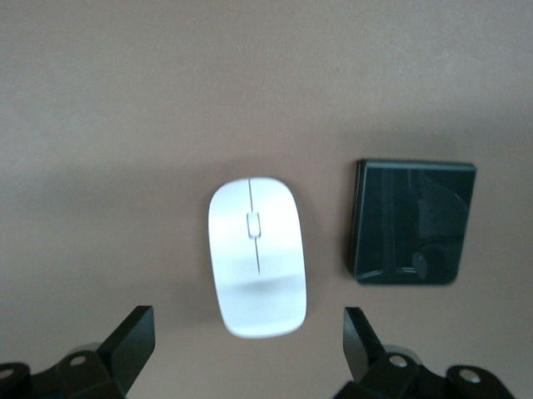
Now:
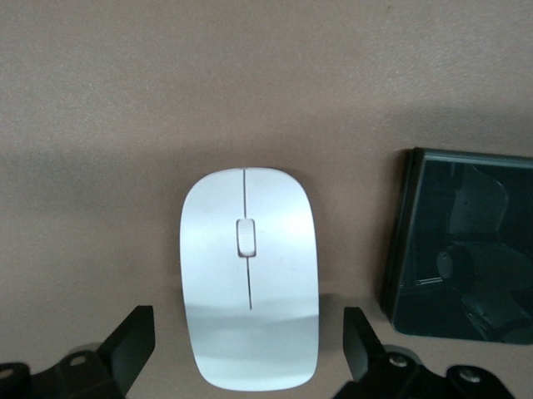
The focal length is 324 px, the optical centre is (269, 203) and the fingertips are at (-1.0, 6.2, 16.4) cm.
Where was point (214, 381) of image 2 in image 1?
[236, 329]
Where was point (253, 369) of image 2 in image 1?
[262, 319]
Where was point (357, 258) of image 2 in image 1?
[328, 234]
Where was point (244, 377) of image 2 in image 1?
[256, 325]
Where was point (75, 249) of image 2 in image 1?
[129, 243]
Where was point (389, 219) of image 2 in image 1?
[348, 208]
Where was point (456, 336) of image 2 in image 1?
[398, 284]
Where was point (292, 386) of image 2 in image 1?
[289, 330]
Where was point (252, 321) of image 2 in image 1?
[260, 283]
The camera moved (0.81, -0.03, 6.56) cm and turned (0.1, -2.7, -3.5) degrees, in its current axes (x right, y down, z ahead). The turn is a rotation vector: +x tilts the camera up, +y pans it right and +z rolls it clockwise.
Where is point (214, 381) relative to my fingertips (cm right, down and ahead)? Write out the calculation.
Match in image 1: (236, 329)
Lens distortion: small
Without the rotation = (236, 329) rotated by (-0.1, 2.7, 3.5) degrees = (244, 327)
Parallax in y = 327 - 381 = -54 px
Pixels from centre = 327 - 203 = 124 px
Depth = (focal length * move down - pixels from centre * move ahead) / parallax = (324 * (-0.03) - 124 * 6.56) / (-54) = (-9.72 - 813.44) / (-54) = -823.16 / (-54) = 15.2 cm
Right of the camera: about -2.6 cm
Down from the camera: about 8.5 cm
From the fingertips = (right, down, depth) - fingertips = (-2.6, 8.5, 15.2) - (-1.0, 6.2, 16.4) = (-1.6, 2.3, -1.2) cm
Between the fingers? no
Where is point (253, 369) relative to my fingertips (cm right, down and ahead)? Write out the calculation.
Match in image 1: (262, 319)
Lens distortion: small
Without the rotation = (262, 319) rotated by (-0.1, 2.7, 3.5) degrees = (270, 319)
Parallax in y = 319 - 369 = -50 px
Pixels from centre = 319 - 203 = 116 px
Depth = (focal length * move down - pixels from centre * move ahead) / parallax = (324 * (-0.03) - 116 * 6.56) / (-50) = (-9.72 - 760.96) / (-50) = -770.68 / (-50) = 15.4 cm
Right of the camera = (x - centre x) * depth / focal length = (253 - 269) * 15.4 / 324 = -0.8 cm
Down from the camera = (y - centre y) * depth / focal length = (369 - 203) * 15.4 / 324 = 7.9 cm
From the fingertips = (right, down, depth) - fingertips = (-0.8, 7.9, 15.4) - (-1.0, 6.2, 16.4) = (0.2, 1.7, -1.0) cm
Between the fingers? maybe
